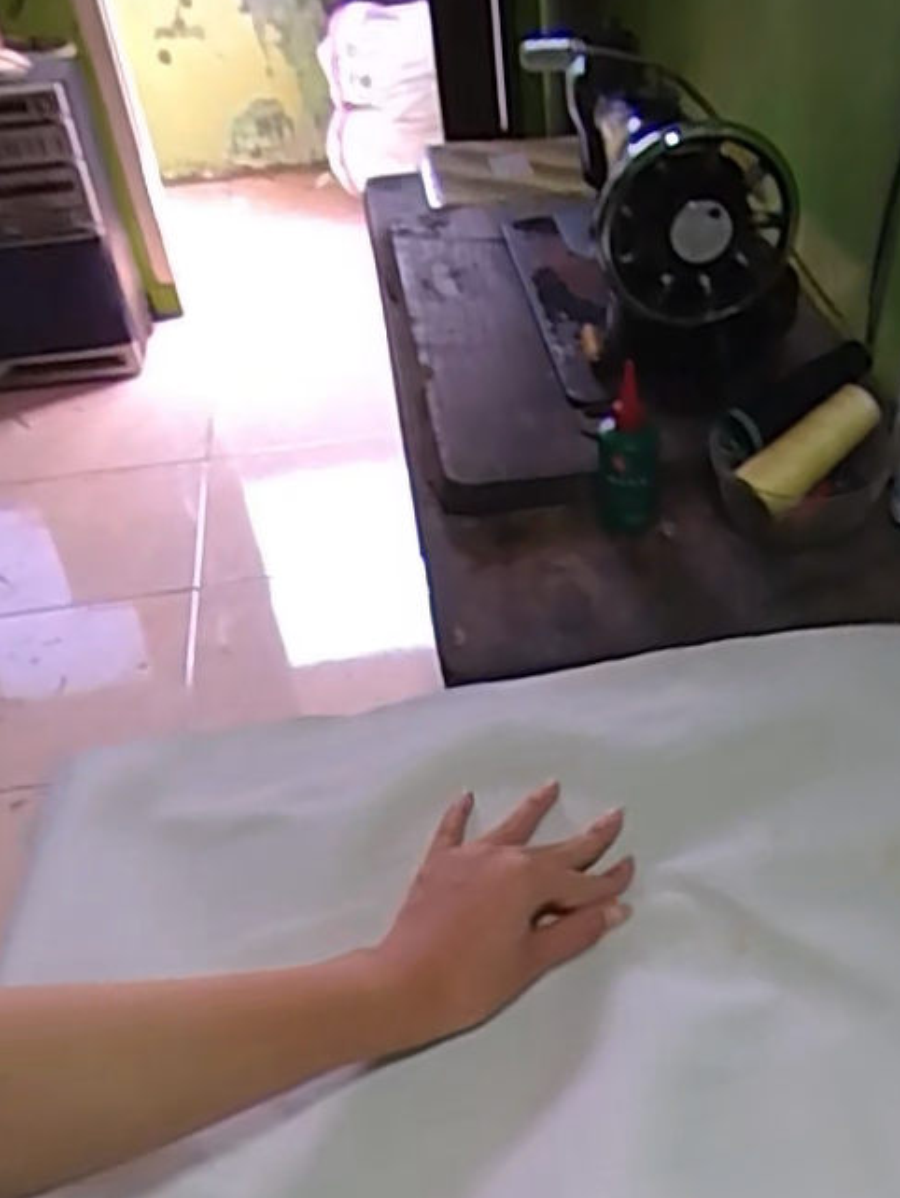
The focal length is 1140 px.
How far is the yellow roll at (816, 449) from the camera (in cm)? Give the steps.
Endpoints: (756, 496), (870, 394)
Physical size ≈ 10.3 cm
Apparent size = sqrt((870 - 756)^2 + (496 - 394)^2) = 153 px
Distance = focal length * physical size / apparent size = 1140 * 10.3 / 153 = 76.7 cm
